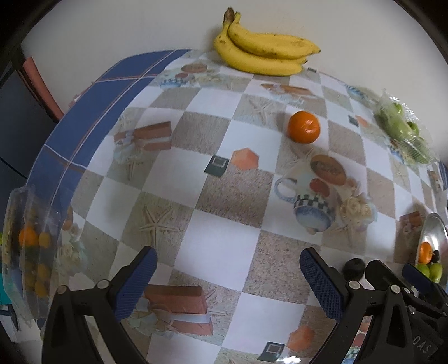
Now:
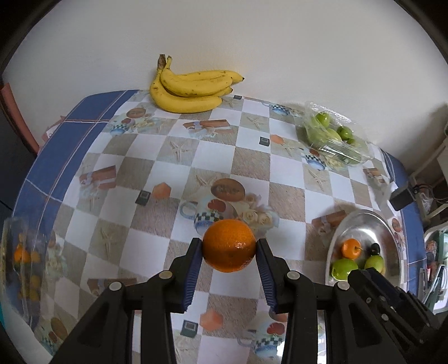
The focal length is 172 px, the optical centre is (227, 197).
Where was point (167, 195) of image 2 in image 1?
[255, 166]
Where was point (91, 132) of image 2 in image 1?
[133, 87]
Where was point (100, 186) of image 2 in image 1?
[146, 147]
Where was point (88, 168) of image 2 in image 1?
[128, 125]
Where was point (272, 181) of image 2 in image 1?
[368, 166]
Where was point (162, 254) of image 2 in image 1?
[247, 251]
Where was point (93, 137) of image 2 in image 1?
[136, 92]
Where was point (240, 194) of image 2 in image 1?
[341, 176]
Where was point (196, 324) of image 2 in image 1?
[283, 345]
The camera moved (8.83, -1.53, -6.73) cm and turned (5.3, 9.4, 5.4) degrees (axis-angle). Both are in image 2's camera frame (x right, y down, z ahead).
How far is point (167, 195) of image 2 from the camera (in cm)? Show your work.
In image 1: (255, 166)
Lens distortion: small
Corrected for the turn = (255, 166) rotated by (-5.3, -9.4, -5.4) degrees = (224, 181)
Shift in x = 224 - 167 = 57 px
Pixels from centre = 224 - 227 = -3 px
Depth = (focal length * move right - pixels from centre * move ahead) / shift = (172 * 8.83 - (-3) * (-6.73)) / 57 = (1518.76 - 20.19) / 57 = 1498.57 / 57 = 26.3 cm
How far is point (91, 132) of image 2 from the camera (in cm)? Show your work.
In image 1: (133, 87)
Lens distortion: too large to triangulate
Depth by eye ~ 30.2 cm
